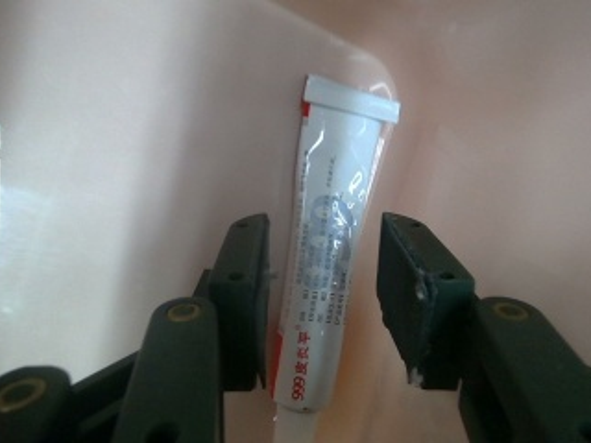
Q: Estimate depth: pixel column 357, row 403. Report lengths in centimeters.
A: 17.4 cm
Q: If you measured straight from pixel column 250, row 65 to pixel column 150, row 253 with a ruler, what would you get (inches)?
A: 2.8 in
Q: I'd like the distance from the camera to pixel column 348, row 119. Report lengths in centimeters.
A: 13.2 cm
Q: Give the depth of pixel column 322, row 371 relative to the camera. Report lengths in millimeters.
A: 141 mm
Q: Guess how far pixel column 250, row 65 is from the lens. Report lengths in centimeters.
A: 13.7 cm
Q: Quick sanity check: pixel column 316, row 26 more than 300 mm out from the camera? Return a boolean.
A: false
